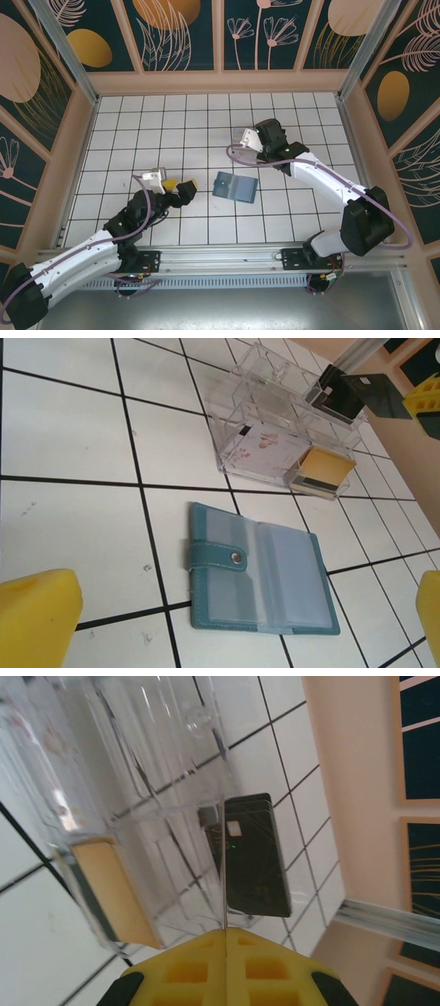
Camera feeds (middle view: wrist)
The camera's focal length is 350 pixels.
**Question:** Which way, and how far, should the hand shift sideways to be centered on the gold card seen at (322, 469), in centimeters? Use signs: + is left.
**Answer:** -9

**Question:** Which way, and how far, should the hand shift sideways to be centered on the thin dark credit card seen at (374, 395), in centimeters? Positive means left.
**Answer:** -14

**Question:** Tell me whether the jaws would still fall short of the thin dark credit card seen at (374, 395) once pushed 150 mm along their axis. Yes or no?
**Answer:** yes

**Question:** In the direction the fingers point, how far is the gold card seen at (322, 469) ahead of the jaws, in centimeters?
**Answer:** 31

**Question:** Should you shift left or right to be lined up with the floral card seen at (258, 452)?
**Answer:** right

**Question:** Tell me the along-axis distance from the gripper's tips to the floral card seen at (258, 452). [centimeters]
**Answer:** 27

